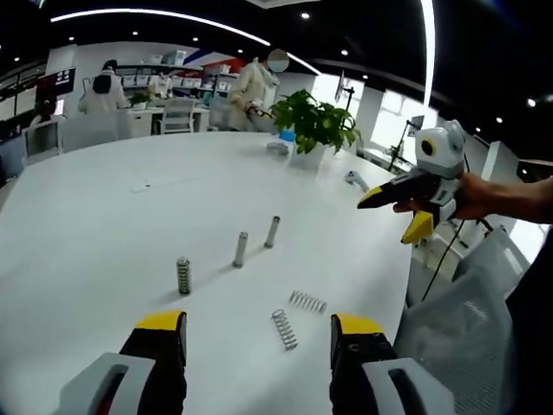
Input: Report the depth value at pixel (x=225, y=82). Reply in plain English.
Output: I'd say 186.3 inches.
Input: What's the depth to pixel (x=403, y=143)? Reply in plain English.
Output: 92.3 inches, roughly.
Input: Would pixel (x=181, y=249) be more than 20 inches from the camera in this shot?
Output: no
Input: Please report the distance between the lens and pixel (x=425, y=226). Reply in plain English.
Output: Its depth is about 7.1 inches.
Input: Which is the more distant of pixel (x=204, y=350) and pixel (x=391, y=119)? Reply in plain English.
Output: Pixel (x=391, y=119) is the more distant one.
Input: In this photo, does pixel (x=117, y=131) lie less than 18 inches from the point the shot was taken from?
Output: no
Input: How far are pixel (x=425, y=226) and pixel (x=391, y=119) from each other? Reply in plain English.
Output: ~221.6 inches
